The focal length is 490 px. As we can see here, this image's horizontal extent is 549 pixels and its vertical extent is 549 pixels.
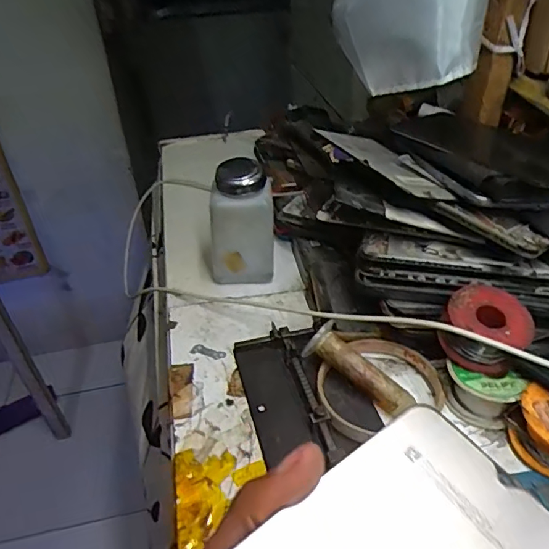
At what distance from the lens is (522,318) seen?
31.6cm

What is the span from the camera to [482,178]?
340mm

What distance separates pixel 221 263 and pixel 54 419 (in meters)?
1.14

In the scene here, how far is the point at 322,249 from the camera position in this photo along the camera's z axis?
449mm

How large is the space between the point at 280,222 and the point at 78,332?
1376mm

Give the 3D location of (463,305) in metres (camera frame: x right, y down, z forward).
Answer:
(0.122, 0.020, 0.318)

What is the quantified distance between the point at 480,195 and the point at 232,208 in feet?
0.60

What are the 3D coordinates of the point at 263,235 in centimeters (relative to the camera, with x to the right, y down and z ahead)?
(-0.9, -3.2, 40.8)

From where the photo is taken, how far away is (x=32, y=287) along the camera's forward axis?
1593mm

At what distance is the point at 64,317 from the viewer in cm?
163.2

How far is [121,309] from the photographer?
5.490ft

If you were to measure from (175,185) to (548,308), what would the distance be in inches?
17.14

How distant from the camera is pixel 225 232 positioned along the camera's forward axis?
0.40 meters

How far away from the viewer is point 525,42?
398 mm

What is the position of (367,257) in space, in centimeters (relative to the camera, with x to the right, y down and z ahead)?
(6.7, -1.2, 35.7)

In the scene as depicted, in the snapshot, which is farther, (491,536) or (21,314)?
(21,314)

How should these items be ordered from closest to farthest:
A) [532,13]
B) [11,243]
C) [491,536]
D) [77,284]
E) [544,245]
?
[491,536], [544,245], [532,13], [11,243], [77,284]

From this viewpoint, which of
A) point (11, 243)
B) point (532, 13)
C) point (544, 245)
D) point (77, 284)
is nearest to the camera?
point (544, 245)

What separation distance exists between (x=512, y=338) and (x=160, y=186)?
0.45 metres

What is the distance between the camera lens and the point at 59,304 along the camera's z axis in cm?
162.5

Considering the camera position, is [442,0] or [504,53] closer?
[442,0]

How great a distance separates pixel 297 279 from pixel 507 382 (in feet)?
0.65
